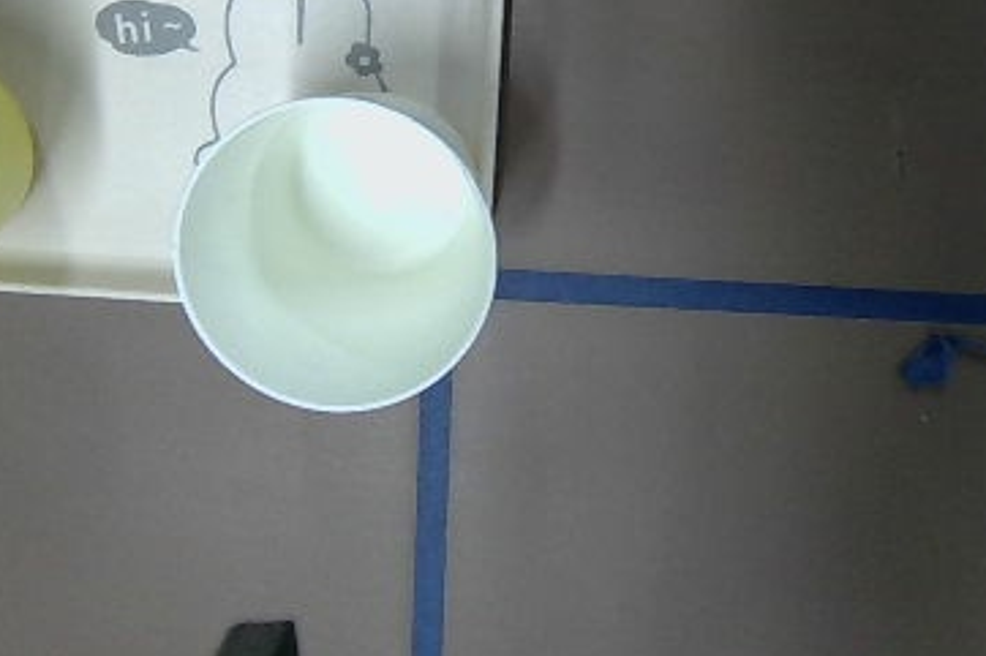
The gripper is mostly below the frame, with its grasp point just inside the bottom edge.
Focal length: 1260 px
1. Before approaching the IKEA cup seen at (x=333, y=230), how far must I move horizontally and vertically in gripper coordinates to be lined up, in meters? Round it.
left 0.09 meters / up 0.02 meters
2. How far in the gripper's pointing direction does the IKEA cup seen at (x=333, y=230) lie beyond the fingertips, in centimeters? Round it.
23 centimeters
